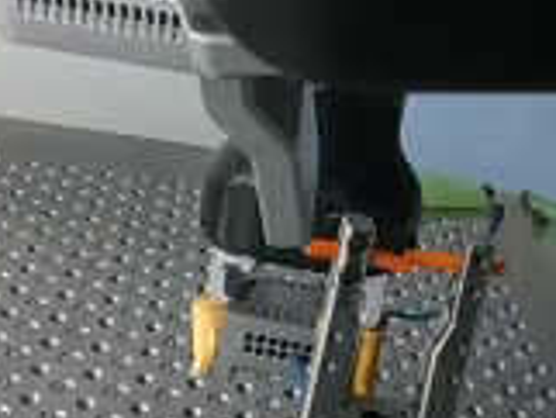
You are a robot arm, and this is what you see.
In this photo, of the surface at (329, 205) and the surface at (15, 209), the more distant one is the surface at (15, 209).
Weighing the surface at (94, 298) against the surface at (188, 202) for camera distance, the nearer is the surface at (94, 298).
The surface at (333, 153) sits 0.334 m from the camera.
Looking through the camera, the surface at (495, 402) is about 0.466 m away.
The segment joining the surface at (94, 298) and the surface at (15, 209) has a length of 0.096 m.
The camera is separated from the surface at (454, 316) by 0.208 m.
